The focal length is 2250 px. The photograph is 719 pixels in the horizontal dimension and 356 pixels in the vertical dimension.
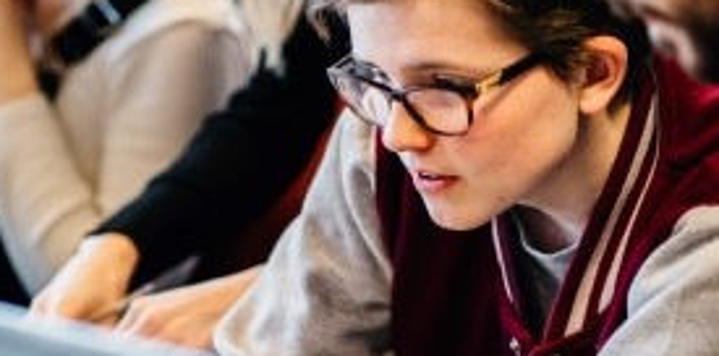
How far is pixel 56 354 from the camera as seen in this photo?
1006 millimetres

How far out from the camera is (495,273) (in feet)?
5.56

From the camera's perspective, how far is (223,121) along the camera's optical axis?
217 centimetres

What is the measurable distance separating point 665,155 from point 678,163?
0.01 m

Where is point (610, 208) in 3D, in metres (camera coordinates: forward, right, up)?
(1.58, 0.17, -0.02)

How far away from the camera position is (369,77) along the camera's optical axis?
1580 millimetres

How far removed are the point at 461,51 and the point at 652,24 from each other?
333 mm

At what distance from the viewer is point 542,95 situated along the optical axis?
61.4 inches

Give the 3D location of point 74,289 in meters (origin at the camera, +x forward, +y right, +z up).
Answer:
(2.07, -0.26, -0.10)

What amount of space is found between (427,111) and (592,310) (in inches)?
7.1

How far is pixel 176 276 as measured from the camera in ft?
7.30

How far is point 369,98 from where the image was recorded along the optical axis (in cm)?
159

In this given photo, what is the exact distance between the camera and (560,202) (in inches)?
63.8

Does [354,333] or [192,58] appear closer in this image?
[354,333]

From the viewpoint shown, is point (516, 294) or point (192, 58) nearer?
point (516, 294)

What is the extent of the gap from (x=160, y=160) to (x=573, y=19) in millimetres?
797

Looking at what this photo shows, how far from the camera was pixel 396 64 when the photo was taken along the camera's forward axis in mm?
1557

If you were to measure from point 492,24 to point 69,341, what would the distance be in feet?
1.99

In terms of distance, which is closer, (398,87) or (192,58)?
(398,87)

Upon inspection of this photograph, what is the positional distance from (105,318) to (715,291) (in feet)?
2.53

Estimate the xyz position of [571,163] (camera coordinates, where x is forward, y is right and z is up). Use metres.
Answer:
(1.60, 0.15, 0.01)
